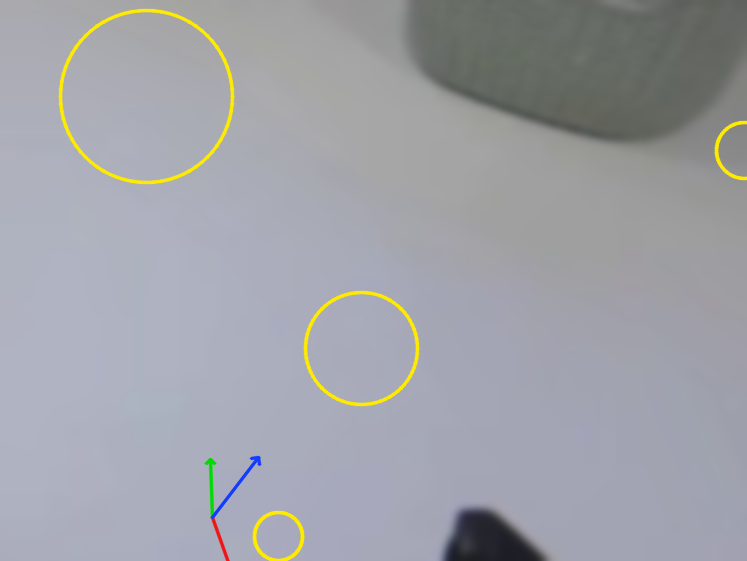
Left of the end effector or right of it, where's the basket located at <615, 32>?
right
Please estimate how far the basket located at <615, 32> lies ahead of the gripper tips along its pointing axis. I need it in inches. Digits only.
13.4
